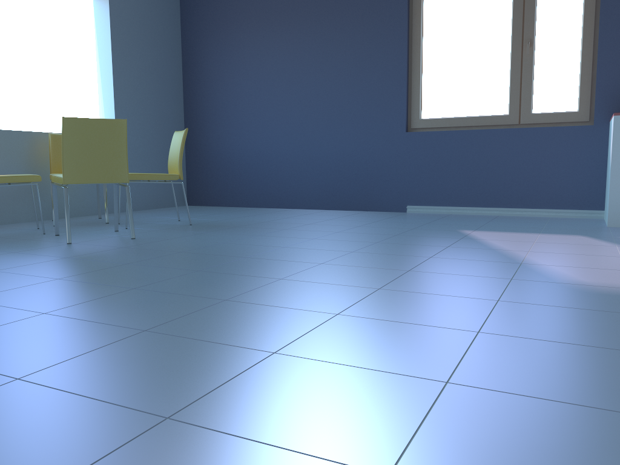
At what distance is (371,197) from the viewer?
4965mm

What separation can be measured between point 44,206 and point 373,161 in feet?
9.28

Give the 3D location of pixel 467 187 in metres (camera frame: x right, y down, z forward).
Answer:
(1.34, -0.38, 4.57)

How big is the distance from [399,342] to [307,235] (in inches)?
80.5

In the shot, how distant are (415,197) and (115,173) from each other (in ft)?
8.68

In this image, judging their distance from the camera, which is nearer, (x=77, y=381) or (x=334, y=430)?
(x=334, y=430)

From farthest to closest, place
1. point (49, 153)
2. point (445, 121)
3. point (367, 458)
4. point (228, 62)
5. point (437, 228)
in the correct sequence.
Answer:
point (228, 62), point (445, 121), point (49, 153), point (437, 228), point (367, 458)

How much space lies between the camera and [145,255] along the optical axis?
2.60m

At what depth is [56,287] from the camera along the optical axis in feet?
6.23

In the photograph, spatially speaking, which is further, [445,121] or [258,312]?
[445,121]

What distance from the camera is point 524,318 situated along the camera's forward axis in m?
1.47

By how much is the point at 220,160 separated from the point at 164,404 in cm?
490

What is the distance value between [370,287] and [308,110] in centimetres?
357

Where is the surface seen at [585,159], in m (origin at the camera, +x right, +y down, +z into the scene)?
(2.12, -0.56, 4.14)

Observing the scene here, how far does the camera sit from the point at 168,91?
559 cm

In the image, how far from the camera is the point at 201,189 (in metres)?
5.84

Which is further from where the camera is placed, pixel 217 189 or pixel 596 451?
pixel 217 189

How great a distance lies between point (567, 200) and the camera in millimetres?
4230

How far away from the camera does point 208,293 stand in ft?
5.87

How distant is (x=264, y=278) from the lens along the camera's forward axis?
79.6 inches

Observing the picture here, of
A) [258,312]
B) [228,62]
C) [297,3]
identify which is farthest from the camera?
[228,62]

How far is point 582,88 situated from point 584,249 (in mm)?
2054

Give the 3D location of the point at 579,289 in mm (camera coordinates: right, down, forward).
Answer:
(903, 192, 1802)
